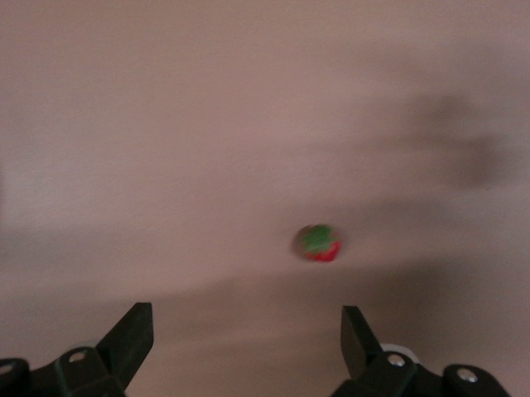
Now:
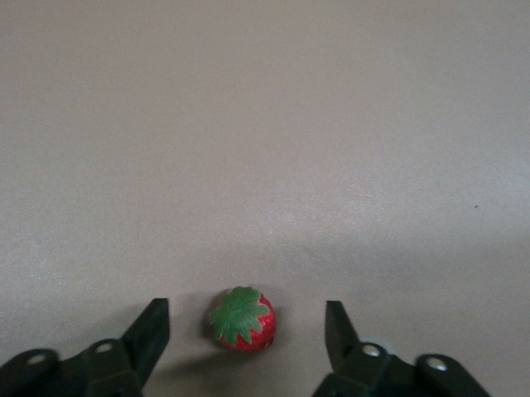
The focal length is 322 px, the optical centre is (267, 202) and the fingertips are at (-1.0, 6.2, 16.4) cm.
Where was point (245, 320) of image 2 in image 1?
[321, 245]
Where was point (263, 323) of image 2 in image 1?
[333, 246]
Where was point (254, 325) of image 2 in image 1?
[327, 247]
